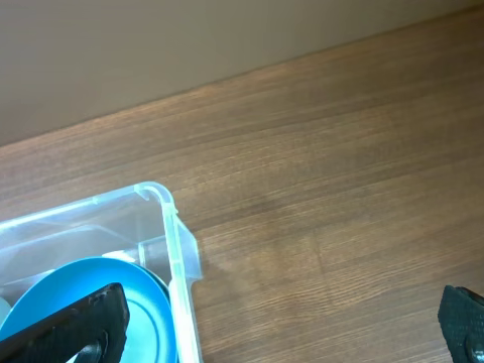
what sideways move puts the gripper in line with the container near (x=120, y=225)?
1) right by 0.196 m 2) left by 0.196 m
2
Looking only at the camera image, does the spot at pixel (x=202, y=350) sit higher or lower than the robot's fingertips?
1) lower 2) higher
1
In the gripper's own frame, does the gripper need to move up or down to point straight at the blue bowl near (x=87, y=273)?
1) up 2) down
2
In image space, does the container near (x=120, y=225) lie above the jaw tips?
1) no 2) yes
2
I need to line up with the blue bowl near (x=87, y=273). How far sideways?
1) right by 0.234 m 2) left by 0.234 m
2
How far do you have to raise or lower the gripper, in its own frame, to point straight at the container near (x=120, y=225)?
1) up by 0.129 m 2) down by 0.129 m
2
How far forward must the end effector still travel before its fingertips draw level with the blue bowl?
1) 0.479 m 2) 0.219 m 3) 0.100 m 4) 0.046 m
2
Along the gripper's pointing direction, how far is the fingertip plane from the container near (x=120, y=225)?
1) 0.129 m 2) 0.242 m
2
